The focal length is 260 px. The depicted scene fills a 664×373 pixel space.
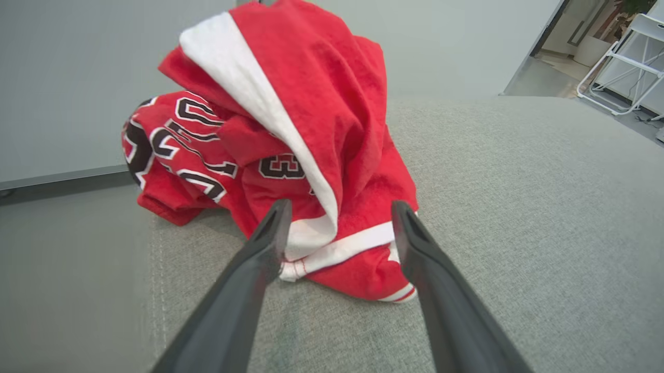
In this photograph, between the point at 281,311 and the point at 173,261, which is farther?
the point at 173,261

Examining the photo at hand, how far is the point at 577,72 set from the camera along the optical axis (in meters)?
3.060

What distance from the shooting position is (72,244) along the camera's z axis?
0.490m

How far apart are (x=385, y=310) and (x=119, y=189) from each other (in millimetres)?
715

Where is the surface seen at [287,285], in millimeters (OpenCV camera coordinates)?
(-30, 67, 169)

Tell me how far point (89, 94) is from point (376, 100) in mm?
581

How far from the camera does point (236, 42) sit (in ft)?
0.438

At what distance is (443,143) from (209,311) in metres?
0.327

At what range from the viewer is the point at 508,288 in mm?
186

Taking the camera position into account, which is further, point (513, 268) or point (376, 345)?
point (513, 268)

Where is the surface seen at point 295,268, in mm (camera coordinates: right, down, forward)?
(-23, 52, 159)

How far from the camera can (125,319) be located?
42.2cm

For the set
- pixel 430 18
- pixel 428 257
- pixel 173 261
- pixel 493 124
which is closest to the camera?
pixel 428 257

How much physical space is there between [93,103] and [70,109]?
40 millimetres

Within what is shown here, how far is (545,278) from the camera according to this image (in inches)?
7.77

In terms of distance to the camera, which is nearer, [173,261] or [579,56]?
[173,261]

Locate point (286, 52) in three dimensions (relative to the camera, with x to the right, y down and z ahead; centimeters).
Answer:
(-2.4, -6.9, 13.0)

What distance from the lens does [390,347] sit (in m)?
0.149

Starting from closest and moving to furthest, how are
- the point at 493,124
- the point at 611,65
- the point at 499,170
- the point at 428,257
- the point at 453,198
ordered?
the point at 428,257 → the point at 453,198 → the point at 499,170 → the point at 493,124 → the point at 611,65

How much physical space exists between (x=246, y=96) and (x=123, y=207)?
0.634 meters

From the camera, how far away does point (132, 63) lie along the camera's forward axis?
1.487ft

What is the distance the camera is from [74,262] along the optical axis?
469 mm

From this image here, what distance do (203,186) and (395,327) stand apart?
0.151 metres
